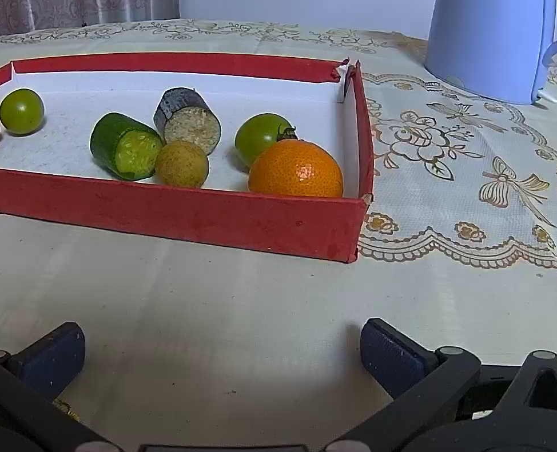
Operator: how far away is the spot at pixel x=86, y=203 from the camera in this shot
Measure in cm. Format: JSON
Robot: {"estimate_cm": 18.7}
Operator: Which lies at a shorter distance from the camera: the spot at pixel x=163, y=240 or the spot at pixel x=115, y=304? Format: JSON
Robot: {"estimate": "spot at pixel x=115, y=304"}
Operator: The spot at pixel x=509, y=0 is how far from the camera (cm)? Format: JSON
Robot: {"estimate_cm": 36.2}
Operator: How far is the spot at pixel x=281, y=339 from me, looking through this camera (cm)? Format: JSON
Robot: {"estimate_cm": 16.0}
